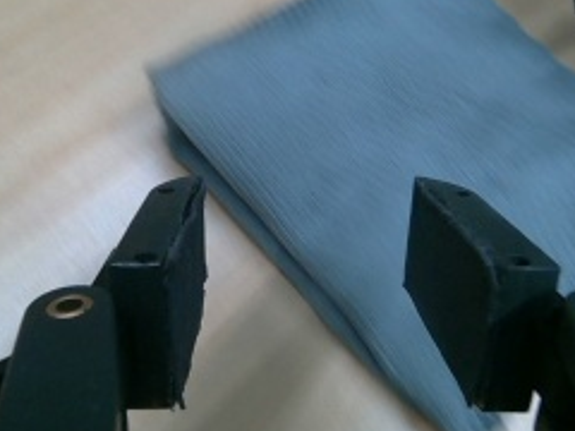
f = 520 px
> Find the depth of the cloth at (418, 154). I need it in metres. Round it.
Depth: 0.16m.
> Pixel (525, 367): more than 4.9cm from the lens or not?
yes
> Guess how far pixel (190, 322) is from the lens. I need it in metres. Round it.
Around 0.09m.
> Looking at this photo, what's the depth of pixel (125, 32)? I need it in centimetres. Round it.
It's about 17cm away.
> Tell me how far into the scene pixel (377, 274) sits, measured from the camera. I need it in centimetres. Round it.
14cm.
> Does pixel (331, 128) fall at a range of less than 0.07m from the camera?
no
